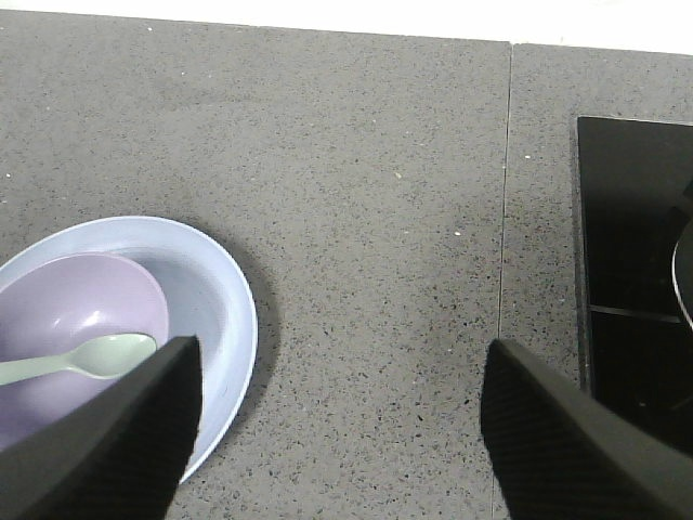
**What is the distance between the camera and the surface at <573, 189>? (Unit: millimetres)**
453 mm

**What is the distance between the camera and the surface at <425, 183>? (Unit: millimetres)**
465 mm

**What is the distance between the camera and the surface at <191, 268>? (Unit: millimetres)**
415 mm

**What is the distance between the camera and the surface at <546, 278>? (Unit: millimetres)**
406 mm

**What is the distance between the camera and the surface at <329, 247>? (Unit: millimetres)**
434 mm

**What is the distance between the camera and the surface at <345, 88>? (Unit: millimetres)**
541 mm

